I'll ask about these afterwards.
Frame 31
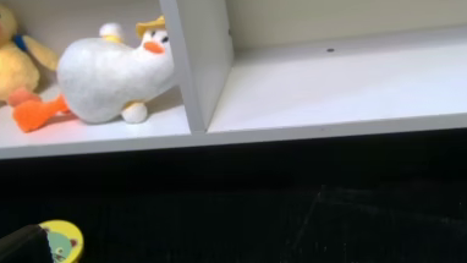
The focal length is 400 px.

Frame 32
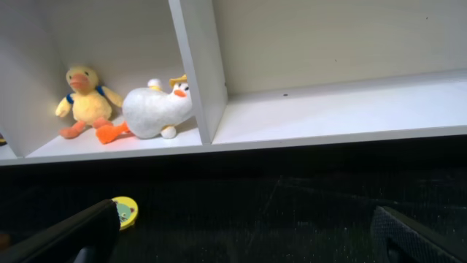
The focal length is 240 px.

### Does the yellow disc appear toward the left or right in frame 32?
left

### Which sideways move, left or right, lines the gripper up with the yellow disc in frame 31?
left

